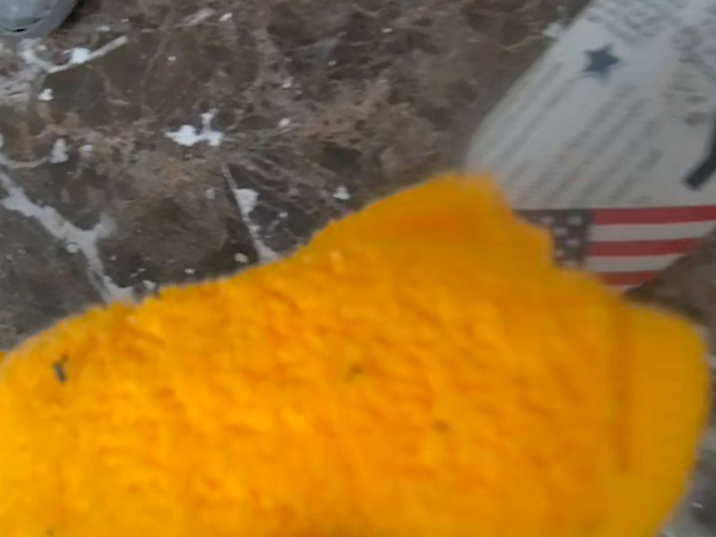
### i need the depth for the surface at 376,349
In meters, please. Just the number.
0.071

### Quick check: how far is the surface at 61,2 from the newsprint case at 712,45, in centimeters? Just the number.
21.5

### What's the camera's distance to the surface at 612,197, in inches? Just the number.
6.7

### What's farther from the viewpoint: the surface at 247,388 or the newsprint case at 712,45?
newsprint case at 712,45

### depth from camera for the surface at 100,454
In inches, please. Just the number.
2.5

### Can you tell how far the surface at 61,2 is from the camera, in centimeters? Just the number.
22.6

